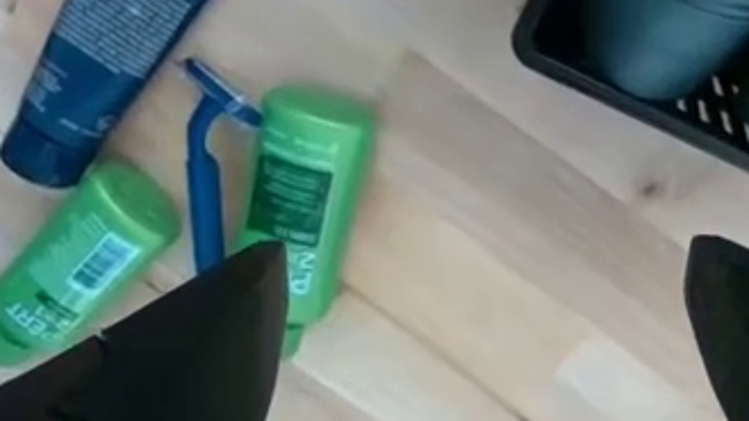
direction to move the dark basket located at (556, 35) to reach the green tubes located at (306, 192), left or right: left
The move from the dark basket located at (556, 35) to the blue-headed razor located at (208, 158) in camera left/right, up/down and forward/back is 106 mm left, 31 mm down and 61 mm forward.
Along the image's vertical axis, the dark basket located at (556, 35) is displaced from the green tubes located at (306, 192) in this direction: up.
